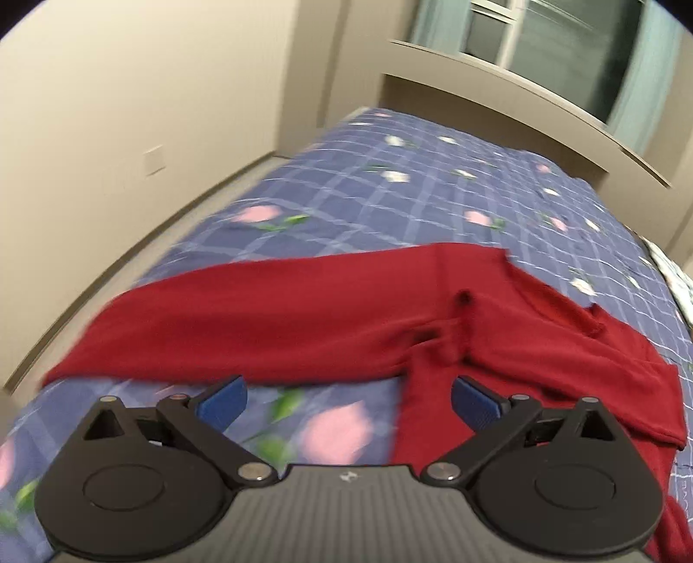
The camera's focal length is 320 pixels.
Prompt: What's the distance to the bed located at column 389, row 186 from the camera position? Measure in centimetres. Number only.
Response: 51.4

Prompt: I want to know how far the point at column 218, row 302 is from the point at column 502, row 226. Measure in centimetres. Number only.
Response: 46.9

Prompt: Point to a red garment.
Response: column 268, row 321

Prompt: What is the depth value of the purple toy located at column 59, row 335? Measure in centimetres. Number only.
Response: no purple toy in view

